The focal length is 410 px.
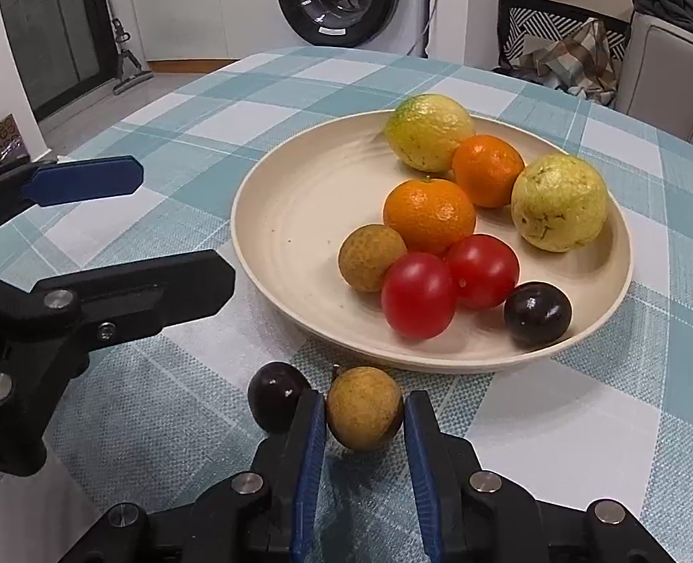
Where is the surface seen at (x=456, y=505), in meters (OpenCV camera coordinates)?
(0.021, 0.044, 0.070)

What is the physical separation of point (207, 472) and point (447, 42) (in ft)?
5.031

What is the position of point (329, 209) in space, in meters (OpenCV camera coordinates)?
(-0.010, -0.042, 0.237)

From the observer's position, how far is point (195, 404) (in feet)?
0.539

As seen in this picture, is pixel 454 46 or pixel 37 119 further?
pixel 37 119

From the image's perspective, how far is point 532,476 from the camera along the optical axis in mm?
131

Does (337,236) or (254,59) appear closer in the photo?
(337,236)

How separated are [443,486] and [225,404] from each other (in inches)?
4.56

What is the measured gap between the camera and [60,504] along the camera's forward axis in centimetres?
12.8

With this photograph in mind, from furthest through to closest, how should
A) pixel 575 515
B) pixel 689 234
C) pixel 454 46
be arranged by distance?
pixel 454 46
pixel 689 234
pixel 575 515

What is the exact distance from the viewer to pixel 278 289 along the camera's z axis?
0.195 m

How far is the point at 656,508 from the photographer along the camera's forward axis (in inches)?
4.40

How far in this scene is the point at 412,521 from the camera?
12.5cm

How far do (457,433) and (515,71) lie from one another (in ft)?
6.174

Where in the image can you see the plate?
(290, 215)

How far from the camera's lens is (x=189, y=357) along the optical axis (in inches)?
7.11

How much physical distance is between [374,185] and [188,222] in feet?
0.392

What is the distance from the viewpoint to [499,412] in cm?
15.1
